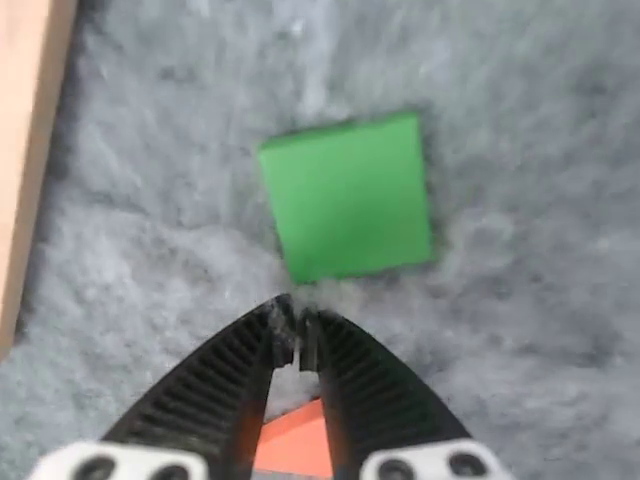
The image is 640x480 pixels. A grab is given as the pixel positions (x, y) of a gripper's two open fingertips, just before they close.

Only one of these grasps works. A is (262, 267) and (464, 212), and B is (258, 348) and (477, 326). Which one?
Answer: A

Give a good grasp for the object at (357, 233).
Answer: [[225, 223], [482, 198]]

